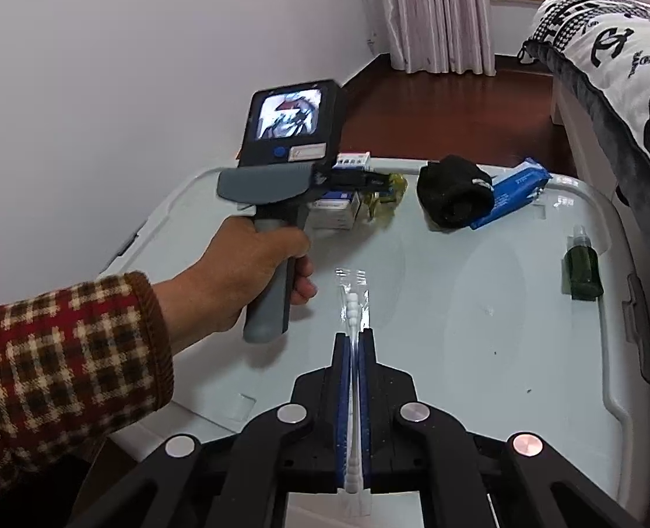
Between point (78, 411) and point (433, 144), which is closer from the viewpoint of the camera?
point (78, 411)

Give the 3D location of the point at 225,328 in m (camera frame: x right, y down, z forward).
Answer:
(-0.072, 0.046, 0.249)

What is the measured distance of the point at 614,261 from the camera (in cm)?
26.6

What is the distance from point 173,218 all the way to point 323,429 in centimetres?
50.4

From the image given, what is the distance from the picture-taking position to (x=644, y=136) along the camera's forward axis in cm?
23.2

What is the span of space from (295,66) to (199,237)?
3.270 ft

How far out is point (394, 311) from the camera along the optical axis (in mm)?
311

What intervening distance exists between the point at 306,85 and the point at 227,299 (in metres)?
0.189

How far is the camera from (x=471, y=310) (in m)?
0.290

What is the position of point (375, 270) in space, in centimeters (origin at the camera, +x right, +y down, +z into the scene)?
(4.9, 0.7, 35.1)

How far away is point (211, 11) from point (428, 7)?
1.193m

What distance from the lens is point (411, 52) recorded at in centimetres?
166.2

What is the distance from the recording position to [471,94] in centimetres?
147.7

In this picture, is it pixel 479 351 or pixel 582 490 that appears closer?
pixel 582 490

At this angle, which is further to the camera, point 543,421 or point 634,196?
point 634,196

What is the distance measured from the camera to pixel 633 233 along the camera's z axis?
0.290 metres

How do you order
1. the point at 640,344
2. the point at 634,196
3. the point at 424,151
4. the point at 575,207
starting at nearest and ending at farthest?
the point at 640,344, the point at 634,196, the point at 575,207, the point at 424,151

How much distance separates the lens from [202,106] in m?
0.849

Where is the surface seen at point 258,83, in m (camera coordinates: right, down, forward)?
(-0.221, -0.570, 1.020)

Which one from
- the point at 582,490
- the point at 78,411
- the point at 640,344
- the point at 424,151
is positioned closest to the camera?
the point at 582,490

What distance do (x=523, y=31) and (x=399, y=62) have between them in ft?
2.388

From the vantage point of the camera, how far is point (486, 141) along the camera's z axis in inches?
45.93

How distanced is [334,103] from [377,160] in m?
0.217
